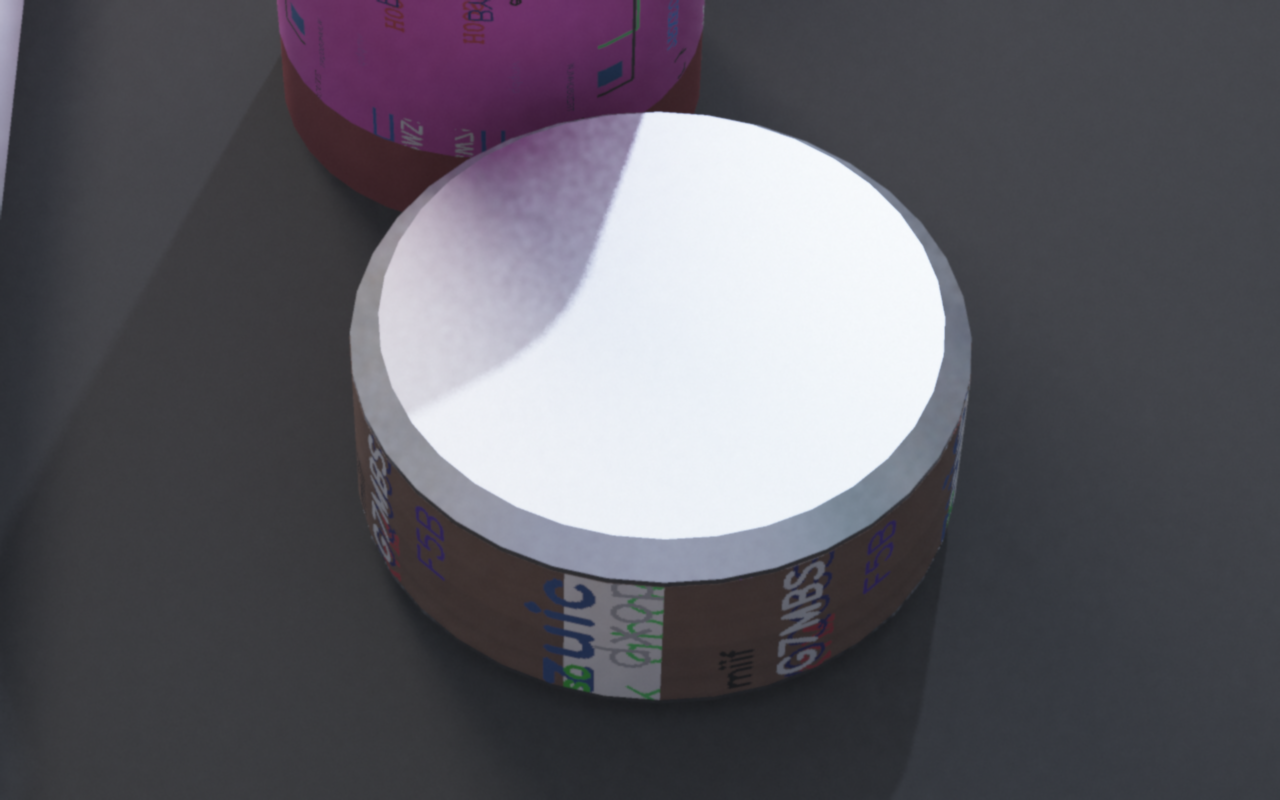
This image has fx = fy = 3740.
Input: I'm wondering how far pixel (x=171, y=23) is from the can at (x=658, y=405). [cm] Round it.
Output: 14 centimetres
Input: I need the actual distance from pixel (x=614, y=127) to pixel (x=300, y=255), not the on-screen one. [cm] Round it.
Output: 6 centimetres
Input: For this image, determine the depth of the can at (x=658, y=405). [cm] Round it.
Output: 50 centimetres
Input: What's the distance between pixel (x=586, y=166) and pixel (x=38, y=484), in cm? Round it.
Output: 9 centimetres
